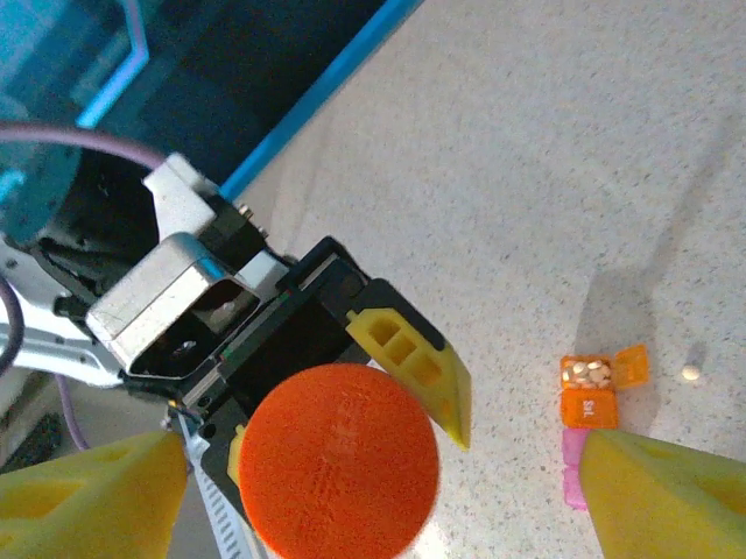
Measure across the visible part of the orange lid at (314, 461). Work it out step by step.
Actual size ~ 4.8 cm
Endpoints: (239, 461), (437, 461)
Size in pixels = 437 - 239 = 198 px
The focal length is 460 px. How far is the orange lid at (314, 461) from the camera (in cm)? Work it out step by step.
Distance = focal length * actual size / size in pixels = 460 * 4.8 / 198 = 11.2 cm
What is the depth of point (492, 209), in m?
0.481
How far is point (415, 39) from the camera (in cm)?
63.8
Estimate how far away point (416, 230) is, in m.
0.523
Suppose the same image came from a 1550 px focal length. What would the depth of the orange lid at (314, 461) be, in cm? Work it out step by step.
Distance = focal length * actual size / size in pixels = 1550 * 4.8 / 198 = 37.6 cm
